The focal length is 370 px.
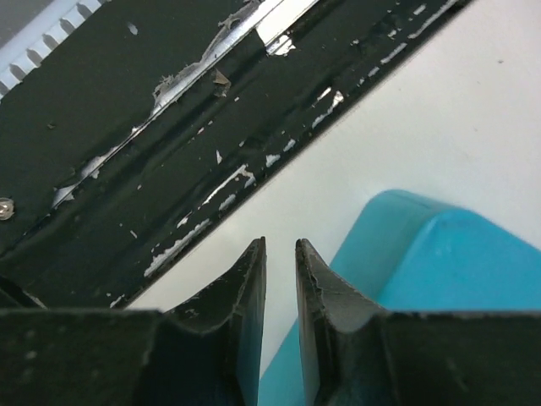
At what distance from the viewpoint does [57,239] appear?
19.5cm

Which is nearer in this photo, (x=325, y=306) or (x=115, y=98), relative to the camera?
(x=325, y=306)

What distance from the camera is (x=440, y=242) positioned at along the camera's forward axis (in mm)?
154

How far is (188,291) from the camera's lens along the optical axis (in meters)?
0.211

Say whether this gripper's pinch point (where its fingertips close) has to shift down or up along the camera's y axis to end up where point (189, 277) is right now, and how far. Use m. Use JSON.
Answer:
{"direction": "down", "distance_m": 0.025}

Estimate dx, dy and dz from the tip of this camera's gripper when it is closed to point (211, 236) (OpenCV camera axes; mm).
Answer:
(-37, 1, 57)

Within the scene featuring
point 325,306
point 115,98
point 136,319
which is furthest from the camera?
point 115,98

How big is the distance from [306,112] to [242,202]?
61 millimetres

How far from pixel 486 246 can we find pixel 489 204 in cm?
8.0

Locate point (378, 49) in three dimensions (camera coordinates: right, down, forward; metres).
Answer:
(0.059, -0.084, 0.198)

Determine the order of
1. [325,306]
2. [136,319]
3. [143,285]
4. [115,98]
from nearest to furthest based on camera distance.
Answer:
[136,319]
[325,306]
[115,98]
[143,285]

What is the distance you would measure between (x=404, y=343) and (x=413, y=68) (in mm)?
204

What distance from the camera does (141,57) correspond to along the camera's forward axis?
0.182 m

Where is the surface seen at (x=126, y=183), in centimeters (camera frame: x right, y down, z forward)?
(-7.6, -1.0, 19.5)

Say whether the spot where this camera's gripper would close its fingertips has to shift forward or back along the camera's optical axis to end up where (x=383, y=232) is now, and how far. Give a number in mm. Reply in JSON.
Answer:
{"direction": "forward", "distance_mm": 32}

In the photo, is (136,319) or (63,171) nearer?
(136,319)

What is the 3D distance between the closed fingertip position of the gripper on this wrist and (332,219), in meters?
0.072

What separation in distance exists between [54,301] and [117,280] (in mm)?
35

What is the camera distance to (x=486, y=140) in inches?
8.47

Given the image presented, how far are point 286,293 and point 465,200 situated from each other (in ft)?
0.407

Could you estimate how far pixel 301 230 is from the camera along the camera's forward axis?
21.2cm

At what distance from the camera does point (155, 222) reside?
0.201 meters

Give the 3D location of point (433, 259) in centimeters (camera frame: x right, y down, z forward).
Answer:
(7.1, 2.4, 15.6)

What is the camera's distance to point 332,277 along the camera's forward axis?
0.100 metres

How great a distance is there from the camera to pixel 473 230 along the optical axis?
0.155 meters

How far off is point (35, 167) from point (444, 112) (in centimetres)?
22.3
